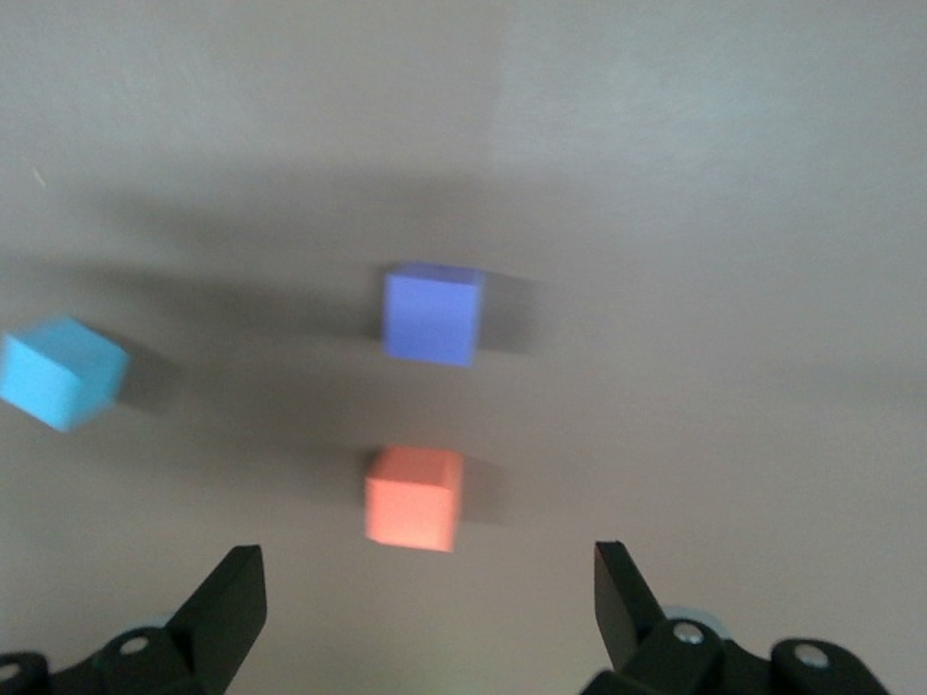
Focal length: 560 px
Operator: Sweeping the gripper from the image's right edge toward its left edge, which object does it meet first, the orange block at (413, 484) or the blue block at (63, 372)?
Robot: The orange block.
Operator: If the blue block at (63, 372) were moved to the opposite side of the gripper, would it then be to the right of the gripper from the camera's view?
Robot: Yes.
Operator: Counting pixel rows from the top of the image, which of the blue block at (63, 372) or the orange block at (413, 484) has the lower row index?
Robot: The blue block.
